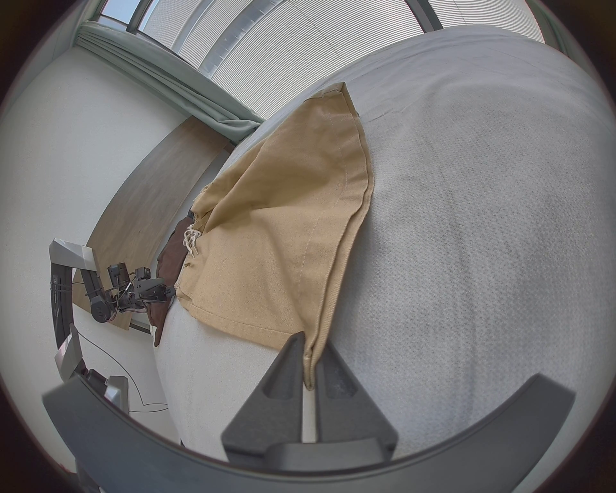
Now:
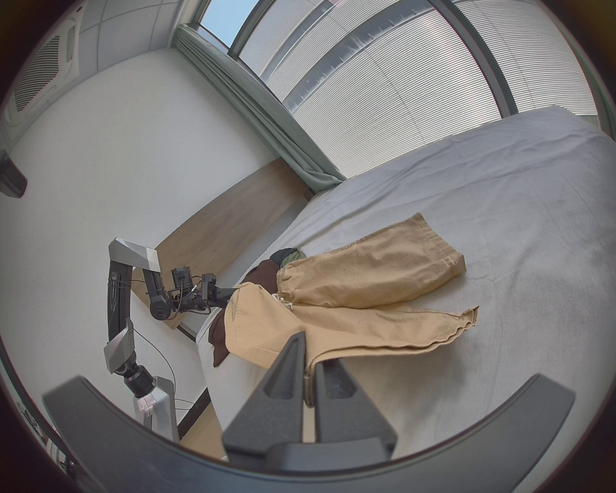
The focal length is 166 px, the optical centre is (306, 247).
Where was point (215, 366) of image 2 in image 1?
[156, 346]
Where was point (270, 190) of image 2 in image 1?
[186, 152]
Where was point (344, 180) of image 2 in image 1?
[262, 122]
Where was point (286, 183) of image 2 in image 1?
[202, 140]
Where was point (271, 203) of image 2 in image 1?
[189, 165]
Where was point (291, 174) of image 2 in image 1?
[206, 130]
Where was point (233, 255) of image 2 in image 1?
[160, 231]
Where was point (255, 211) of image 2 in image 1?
[173, 178]
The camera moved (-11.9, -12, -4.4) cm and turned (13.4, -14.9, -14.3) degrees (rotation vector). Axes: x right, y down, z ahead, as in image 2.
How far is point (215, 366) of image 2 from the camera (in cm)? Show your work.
Same point in image 1: (156, 346)
Lens distortion: too large to triangulate
Depth ~ 42.8 cm
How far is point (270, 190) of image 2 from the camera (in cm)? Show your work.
Same point in image 1: (186, 152)
Lens distortion: too large to triangulate
Depth ~ 126.0 cm
